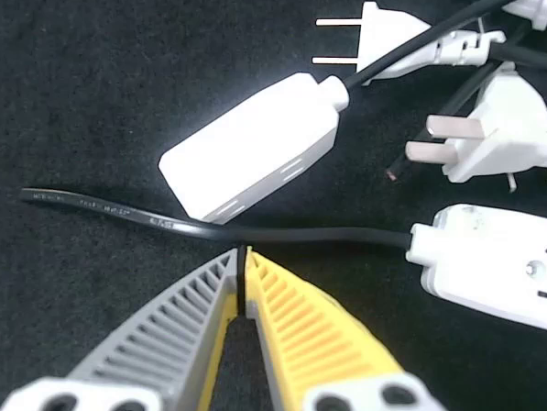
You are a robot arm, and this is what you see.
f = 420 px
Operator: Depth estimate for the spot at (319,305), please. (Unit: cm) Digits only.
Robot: 10.1
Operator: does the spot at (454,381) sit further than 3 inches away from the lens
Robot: yes
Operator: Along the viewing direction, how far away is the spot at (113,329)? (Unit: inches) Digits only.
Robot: 5.3
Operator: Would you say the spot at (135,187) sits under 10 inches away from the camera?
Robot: yes
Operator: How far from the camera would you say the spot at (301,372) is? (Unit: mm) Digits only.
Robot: 83
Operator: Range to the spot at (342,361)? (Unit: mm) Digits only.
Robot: 85
